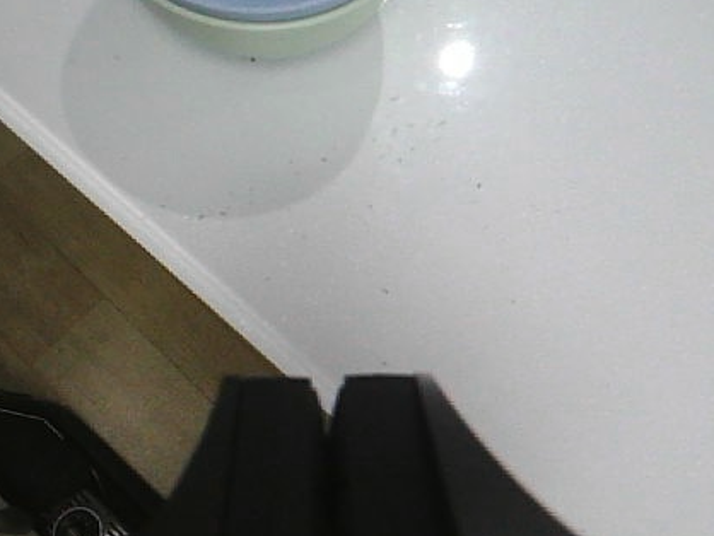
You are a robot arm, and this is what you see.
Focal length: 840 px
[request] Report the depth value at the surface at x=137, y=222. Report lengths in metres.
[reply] about 0.337 m
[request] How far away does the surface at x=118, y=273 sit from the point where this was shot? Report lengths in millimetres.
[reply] about 1127 mm
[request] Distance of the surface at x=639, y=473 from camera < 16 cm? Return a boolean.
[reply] false
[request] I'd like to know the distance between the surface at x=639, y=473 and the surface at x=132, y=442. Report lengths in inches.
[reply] about 33.5 in
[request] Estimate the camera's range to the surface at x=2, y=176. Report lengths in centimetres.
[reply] about 116.0 cm
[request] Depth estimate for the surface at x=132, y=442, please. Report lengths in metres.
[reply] about 1.065 m
